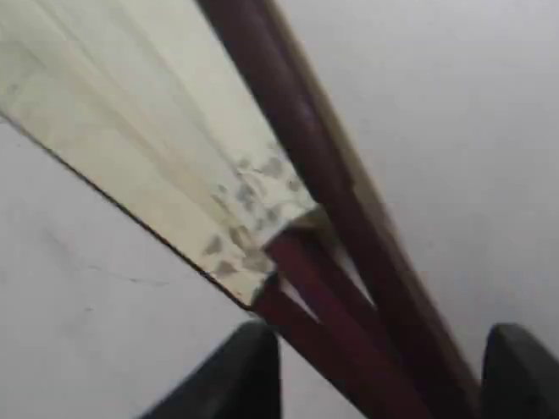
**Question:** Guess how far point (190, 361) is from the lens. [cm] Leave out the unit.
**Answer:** 25.7

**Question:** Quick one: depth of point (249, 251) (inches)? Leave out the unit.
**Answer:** 9.7

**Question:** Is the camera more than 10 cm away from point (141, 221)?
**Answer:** Yes

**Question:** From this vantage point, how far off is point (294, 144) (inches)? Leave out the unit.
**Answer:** 9.1

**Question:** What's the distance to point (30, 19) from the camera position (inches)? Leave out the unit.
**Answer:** 11.3

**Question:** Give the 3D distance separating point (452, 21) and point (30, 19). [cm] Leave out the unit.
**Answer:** 15.6

